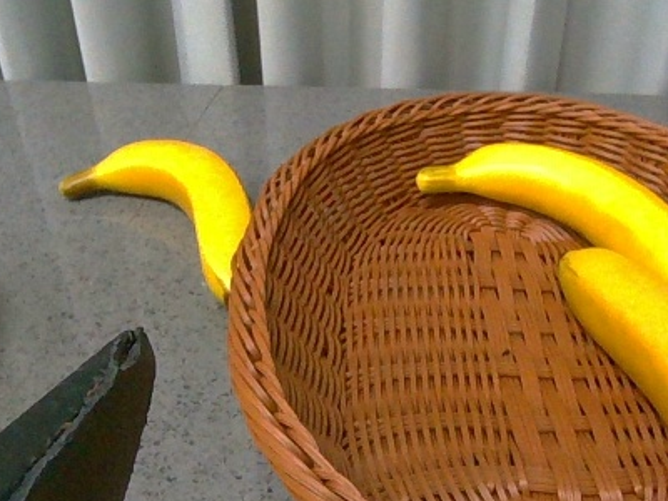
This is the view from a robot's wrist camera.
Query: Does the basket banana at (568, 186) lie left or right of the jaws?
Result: My answer: right.
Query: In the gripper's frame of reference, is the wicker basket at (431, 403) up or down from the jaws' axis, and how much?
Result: It's 145 millimetres down.
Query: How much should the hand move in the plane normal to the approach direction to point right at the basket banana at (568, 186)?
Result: Move the gripper 114 millimetres right and 113 millimetres down.
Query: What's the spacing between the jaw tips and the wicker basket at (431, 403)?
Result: About 191 millimetres.
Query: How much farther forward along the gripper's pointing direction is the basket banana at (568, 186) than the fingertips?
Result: 248 millimetres along the approach axis.
